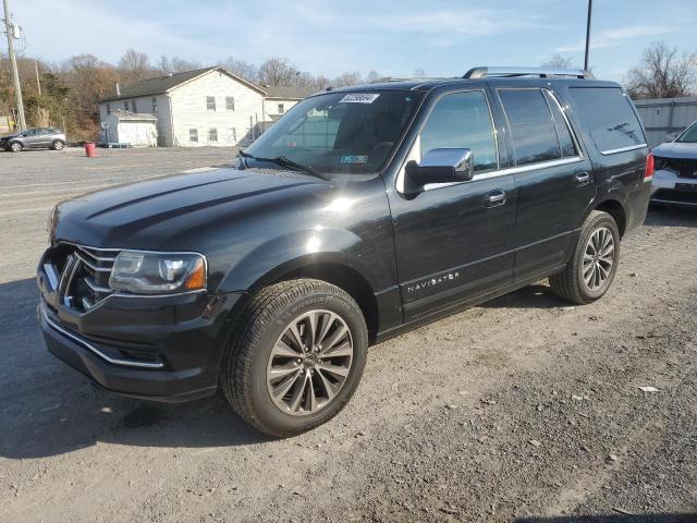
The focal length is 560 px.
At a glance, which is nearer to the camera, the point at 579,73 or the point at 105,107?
the point at 579,73

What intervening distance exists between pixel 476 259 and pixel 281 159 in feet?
5.04

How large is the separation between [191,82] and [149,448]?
189ft

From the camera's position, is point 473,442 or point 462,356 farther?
point 462,356

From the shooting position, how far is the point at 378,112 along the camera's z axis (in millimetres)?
3859

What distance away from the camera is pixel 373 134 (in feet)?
12.3

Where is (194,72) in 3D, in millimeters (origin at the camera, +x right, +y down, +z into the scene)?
(-15628, -19162, 57281)

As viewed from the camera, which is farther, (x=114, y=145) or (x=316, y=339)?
(x=114, y=145)

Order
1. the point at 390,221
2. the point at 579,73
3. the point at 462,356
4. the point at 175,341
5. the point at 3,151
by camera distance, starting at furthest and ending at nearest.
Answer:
the point at 3,151 > the point at 579,73 > the point at 462,356 > the point at 390,221 > the point at 175,341

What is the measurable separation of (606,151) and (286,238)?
3459mm

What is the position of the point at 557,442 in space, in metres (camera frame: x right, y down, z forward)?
(1.12, 0.98, 3.04)

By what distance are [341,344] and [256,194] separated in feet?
3.22

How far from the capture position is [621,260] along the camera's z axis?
22.4 ft

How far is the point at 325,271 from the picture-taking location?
10.6 feet

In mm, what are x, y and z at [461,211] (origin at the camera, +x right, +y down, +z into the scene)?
(749, -329, 3752)

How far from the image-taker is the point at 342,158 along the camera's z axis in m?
3.70

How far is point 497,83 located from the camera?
4.27 metres

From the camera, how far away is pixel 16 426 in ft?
10.6

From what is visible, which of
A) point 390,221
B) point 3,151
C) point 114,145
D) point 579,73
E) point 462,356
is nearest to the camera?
point 390,221

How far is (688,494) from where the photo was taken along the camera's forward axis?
8.56 ft

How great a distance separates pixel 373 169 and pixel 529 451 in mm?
1834

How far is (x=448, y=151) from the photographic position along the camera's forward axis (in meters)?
3.40

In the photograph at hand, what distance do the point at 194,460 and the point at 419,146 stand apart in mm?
2276
